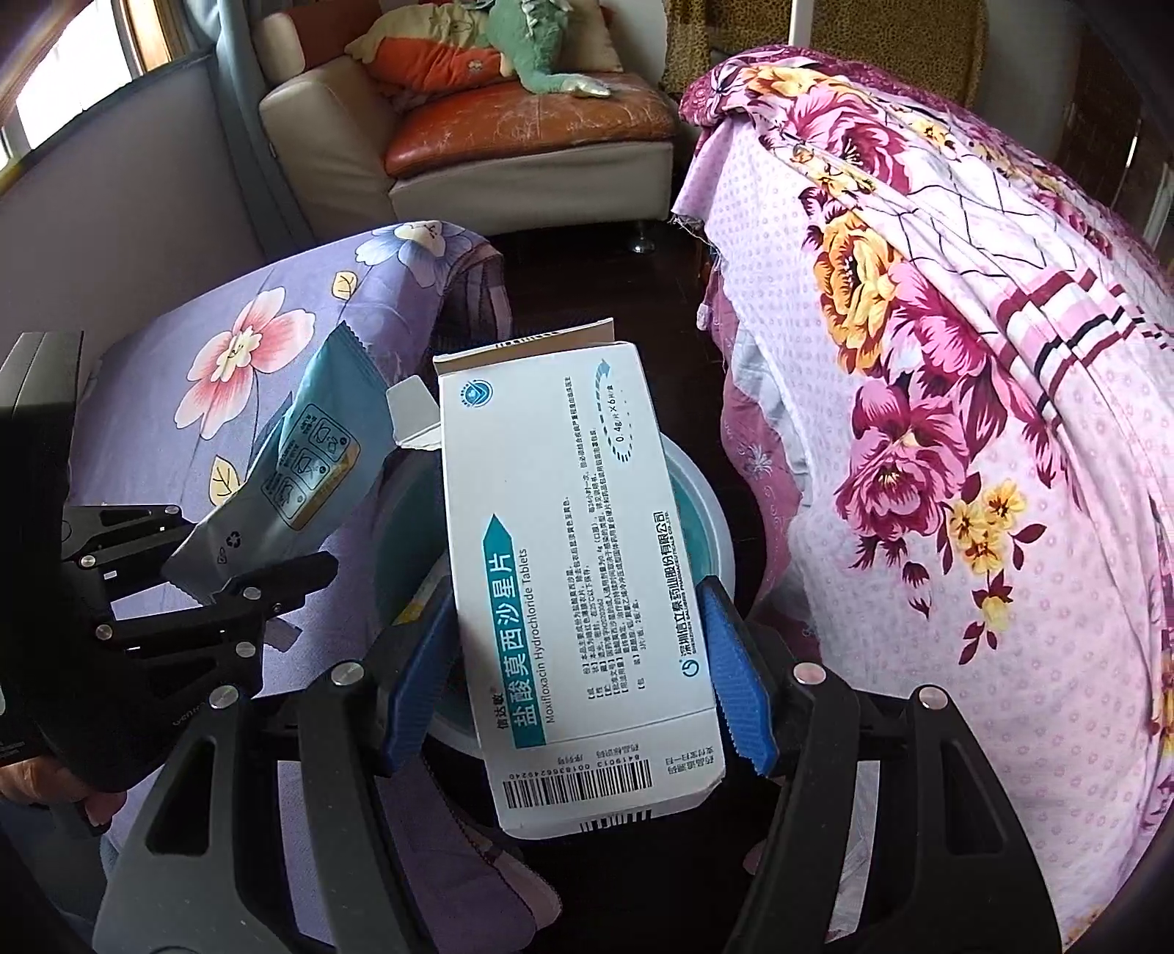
Query: how far and which way, in camera directions (left/right, up/down, forward/back), is the white medicine box near (564, 559) from the pink floral cloth near (954, 366)? [metres]
Result: left by 0.215; down by 0.081; back by 0.075
Query: Is the white medicine box near (564, 559) narrower than 0.03 metres or not?
Result: No
